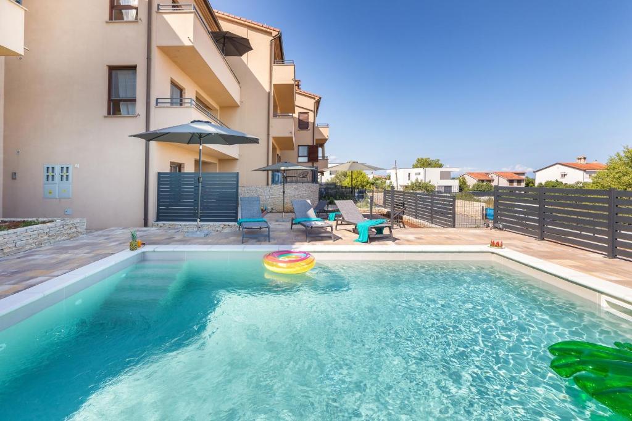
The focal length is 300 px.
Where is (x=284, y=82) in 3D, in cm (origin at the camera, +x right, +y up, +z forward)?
(-188, 773, 1783)

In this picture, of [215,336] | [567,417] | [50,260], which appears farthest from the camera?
[50,260]

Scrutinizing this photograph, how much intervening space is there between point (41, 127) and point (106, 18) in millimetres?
4268

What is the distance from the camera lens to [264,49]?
56.9 ft

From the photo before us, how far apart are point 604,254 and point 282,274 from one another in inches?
280

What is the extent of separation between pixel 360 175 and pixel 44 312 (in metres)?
52.7

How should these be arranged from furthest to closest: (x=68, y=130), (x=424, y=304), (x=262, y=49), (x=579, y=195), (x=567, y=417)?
1. (x=262, y=49)
2. (x=68, y=130)
3. (x=579, y=195)
4. (x=424, y=304)
5. (x=567, y=417)

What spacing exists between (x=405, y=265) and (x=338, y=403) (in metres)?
4.28

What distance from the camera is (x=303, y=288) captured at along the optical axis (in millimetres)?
5375

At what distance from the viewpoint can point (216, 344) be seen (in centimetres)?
360

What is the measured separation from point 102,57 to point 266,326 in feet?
36.6

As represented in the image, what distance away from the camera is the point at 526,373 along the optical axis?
9.99 ft

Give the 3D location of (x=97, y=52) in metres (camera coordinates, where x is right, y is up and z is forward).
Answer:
(-7.37, 5.33, 10.00)

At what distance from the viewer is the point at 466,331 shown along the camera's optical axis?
3.88m

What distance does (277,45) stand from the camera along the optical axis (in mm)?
18562

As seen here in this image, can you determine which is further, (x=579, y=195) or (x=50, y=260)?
(x=579, y=195)

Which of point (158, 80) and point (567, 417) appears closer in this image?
point (567, 417)

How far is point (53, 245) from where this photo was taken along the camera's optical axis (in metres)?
7.17

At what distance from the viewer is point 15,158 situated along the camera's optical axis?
10.0 m

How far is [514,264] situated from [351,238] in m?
3.88

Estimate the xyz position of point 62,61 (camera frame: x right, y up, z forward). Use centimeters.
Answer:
(-854, 501, 998)

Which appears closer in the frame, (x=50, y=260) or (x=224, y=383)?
(x=224, y=383)

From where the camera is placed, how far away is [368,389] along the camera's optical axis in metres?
2.83
